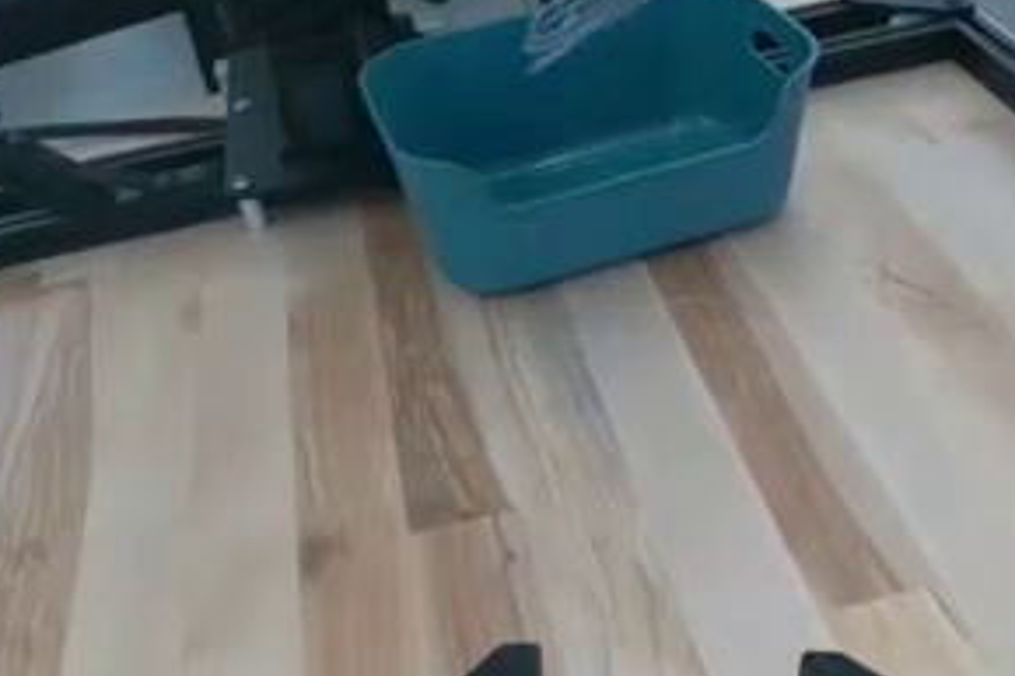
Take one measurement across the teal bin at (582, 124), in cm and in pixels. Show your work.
Actual span ≈ 20.2 cm
Opposite edges: (405, 195), (821, 49)
Span in the image = √((821 − 405)² + (195 − 49)²) = 441 px
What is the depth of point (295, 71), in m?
0.602
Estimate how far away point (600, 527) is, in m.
0.420
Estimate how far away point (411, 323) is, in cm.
53.3
